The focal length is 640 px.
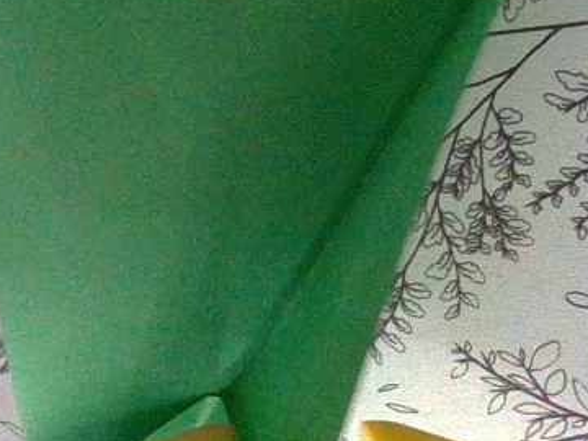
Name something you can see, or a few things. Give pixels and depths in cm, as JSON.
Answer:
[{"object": "plane", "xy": [190, 115], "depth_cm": 10.6}]

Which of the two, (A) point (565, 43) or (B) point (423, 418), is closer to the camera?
(A) point (565, 43)

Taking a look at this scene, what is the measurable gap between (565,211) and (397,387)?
0.142 feet

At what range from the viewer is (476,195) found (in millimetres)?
103

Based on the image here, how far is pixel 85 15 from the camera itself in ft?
0.32

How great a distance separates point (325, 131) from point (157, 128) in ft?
0.09

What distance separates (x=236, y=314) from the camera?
12.1 centimetres

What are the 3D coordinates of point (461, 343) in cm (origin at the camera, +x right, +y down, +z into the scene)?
(2.9, 2.1, 11.0)

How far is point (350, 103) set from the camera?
0.10 metres

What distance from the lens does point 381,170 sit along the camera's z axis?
10.8cm

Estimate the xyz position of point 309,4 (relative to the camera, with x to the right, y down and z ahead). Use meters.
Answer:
(0.002, -0.033, 0.098)

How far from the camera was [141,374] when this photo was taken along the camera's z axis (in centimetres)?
12.4

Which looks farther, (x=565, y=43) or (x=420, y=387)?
(x=420, y=387)

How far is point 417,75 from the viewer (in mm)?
102

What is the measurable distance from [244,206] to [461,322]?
4.2 cm

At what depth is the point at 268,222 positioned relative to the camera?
4.47 inches

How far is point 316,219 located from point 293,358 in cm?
2.5
